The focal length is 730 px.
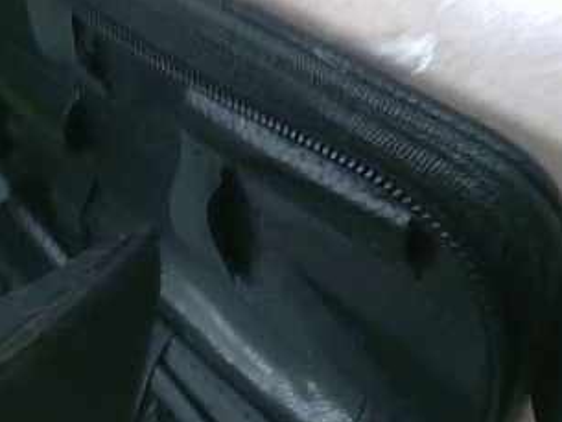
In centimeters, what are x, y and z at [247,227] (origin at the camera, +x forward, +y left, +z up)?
(17.9, 0.8, -0.4)

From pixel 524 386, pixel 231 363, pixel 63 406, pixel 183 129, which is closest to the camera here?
pixel 63 406

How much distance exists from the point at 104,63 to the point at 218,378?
0.093 metres

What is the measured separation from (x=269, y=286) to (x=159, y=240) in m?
0.047

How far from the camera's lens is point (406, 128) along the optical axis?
0.406 ft

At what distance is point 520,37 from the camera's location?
0.161 metres

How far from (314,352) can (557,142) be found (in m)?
0.077

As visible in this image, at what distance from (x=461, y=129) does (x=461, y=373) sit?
5.2cm

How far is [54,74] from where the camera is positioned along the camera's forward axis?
0.218 m

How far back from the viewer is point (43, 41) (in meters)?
0.211

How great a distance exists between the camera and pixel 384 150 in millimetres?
127

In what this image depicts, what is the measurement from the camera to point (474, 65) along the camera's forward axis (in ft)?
0.551

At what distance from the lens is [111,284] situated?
0.407ft

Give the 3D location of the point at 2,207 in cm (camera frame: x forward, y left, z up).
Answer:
(27.2, 10.1, 0.2)

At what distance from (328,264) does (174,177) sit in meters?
0.055

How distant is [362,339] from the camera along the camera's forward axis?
166 millimetres

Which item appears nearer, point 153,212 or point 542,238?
point 542,238

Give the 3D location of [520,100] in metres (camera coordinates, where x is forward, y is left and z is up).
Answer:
(0.162, -0.055, 0.025)

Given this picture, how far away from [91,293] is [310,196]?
2.08 inches

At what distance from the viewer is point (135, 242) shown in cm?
14.0

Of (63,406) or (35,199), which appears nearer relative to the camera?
(63,406)

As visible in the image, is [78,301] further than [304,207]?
No

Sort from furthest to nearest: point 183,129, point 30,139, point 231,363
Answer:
1. point 30,139
2. point 231,363
3. point 183,129
